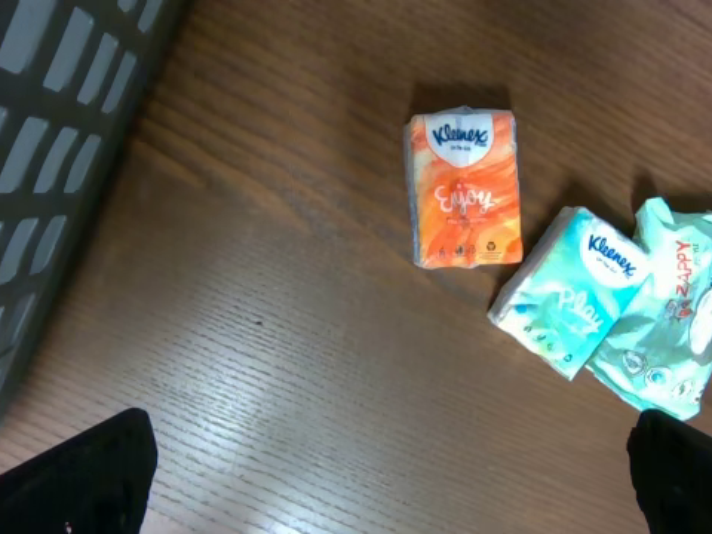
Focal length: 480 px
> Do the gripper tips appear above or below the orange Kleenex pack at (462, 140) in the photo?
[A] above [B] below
B
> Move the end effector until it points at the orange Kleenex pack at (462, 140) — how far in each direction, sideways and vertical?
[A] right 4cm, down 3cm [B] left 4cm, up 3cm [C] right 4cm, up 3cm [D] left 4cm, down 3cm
C
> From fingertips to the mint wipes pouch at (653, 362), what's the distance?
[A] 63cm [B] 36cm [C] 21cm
C
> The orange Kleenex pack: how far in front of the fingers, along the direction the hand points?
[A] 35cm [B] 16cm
B
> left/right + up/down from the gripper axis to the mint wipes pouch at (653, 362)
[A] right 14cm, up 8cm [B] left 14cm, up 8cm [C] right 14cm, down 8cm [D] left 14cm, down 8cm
C
